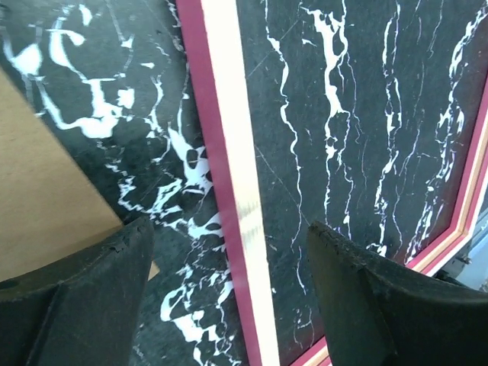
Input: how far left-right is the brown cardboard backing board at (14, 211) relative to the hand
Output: 0.077 meters left
